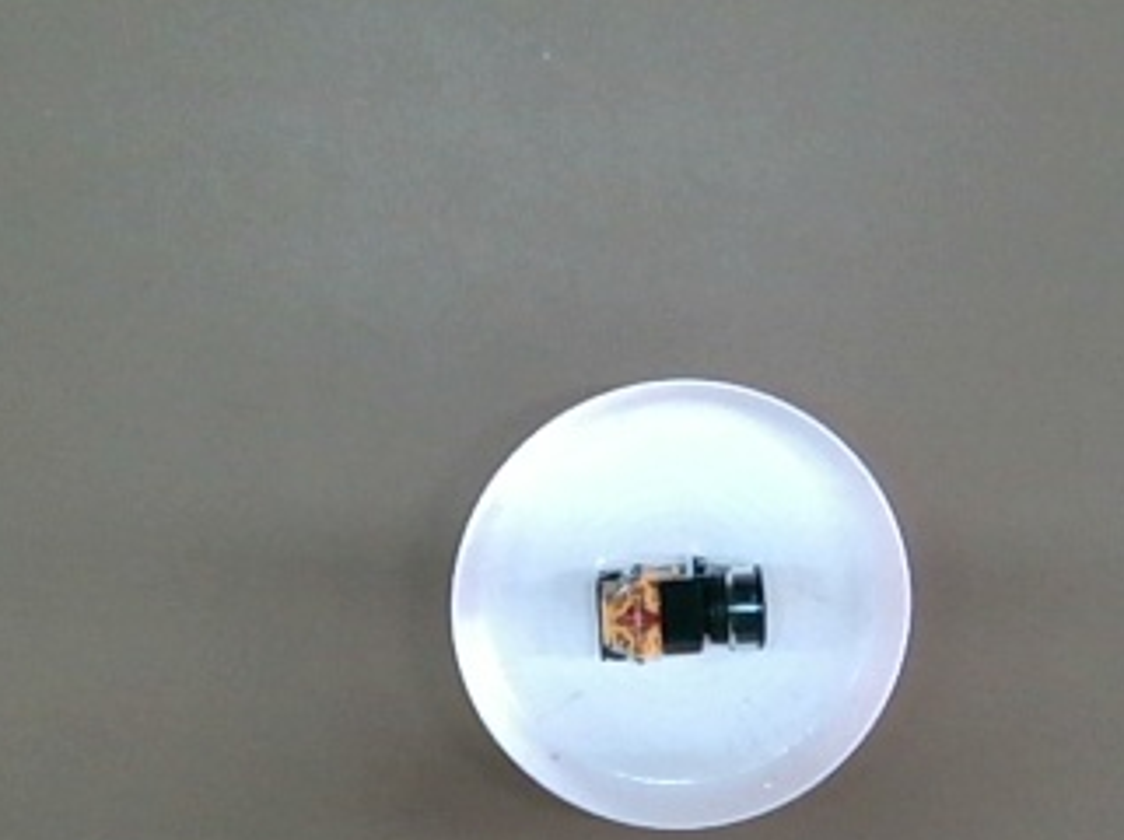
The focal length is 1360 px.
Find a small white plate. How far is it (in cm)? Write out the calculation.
Position in the image: (681, 467)
Edge pixels: (453, 605), (908, 605)
Apparent span = 908 - 453 = 455 px
True span ≈ 18.5 cm
Distance from the camera = focal length × true span / apparent span = 1360 × 18.5 / 455 = 55.3 cm
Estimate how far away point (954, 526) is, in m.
0.56
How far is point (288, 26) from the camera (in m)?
0.52
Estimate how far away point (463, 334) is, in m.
0.54
